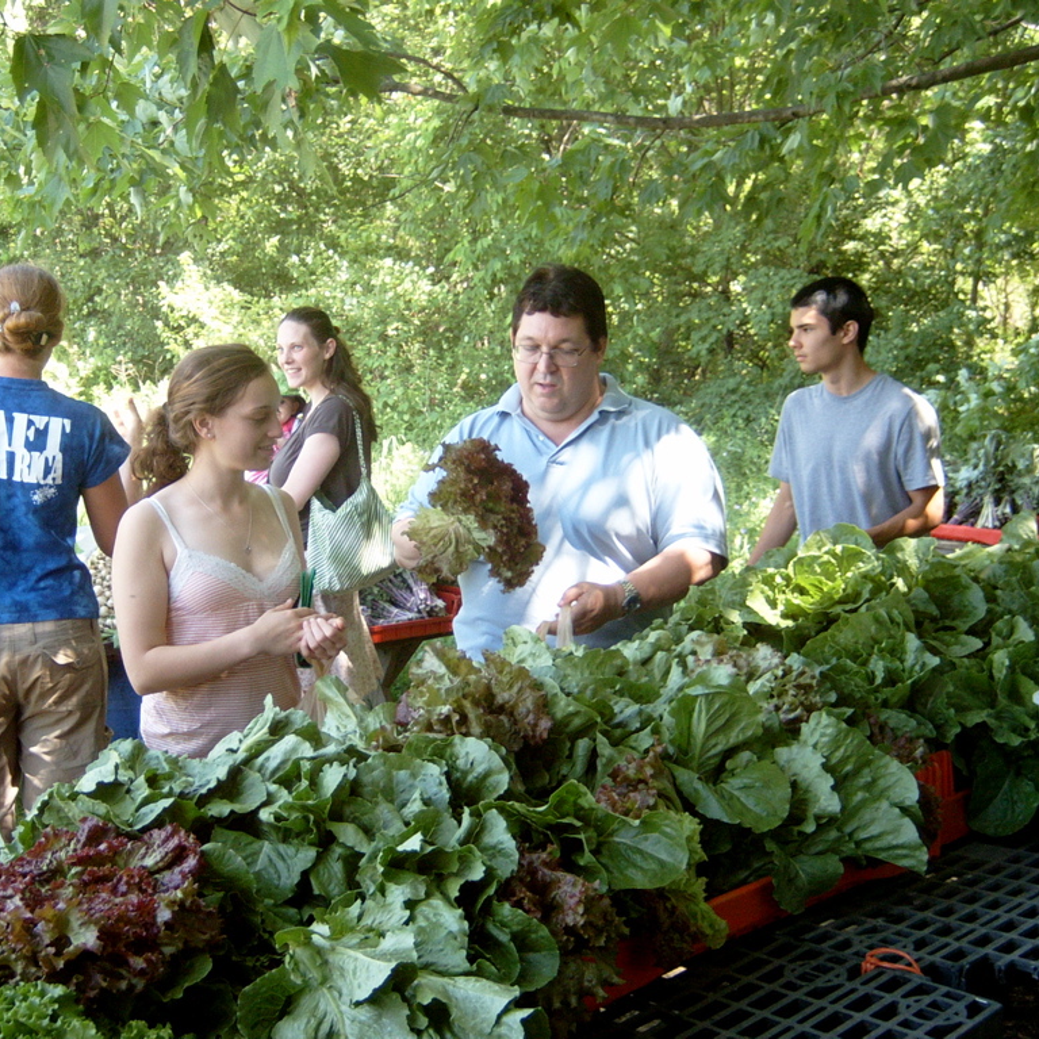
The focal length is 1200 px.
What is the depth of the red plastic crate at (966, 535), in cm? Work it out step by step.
Endpoints: (931, 530), (1000, 538)
True span ≈ 36.5 cm
Apparent span = √((1000 - 931)² + (538 - 530)²) = 69 px
Depth = focal length × true span / apparent span = 1200 × 36.5 / 69 = 634.8 cm
